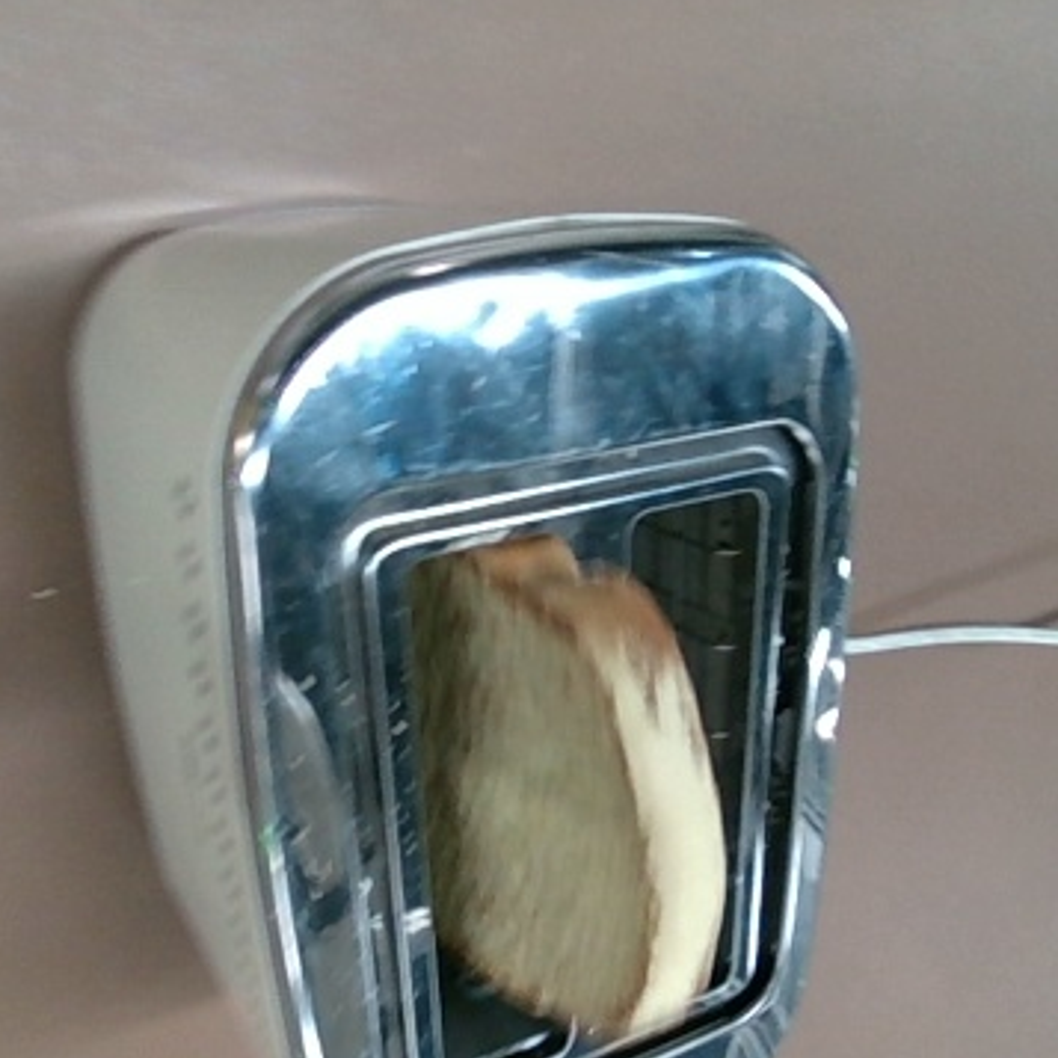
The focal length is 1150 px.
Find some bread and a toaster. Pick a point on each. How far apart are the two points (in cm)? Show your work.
Bread: at (561, 786), depth ≈ 22.2 cm
Toaster: at (176, 564), depth ≈ 23.4 cm
Difference across the image ≈ 8.9 cm
Depth difference = 23.4 - 22.2 = 1.2 cm
Straight-line distance = √(difference across the image² + depth difference²) = √(8.9² + 1.2²) = 9.0 cm
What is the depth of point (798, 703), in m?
0.283
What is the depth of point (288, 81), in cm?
34.7
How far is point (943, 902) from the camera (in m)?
0.661
